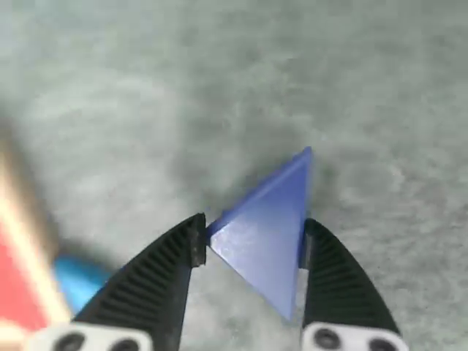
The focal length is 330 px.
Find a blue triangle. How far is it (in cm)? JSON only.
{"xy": [257, 235], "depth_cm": 11.9}
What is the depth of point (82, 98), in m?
0.113
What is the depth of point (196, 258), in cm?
11.1
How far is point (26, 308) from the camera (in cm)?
13.6
